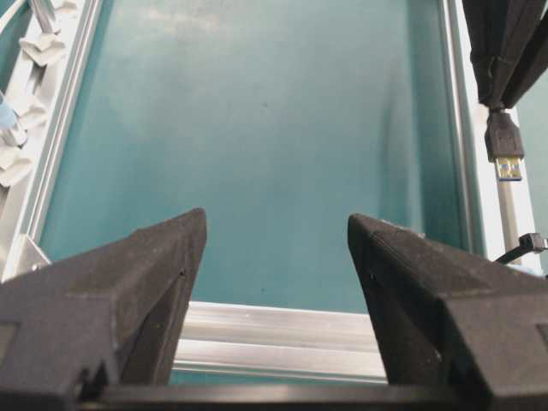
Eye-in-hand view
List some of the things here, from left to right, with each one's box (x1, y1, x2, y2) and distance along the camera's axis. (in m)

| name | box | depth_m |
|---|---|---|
| silver aluminum frame | [0, 0, 534, 384] | 0.260 |
| white cable clip | [11, 94, 47, 130] | 0.296 |
| white cable clip | [19, 33, 67, 67] | 0.315 |

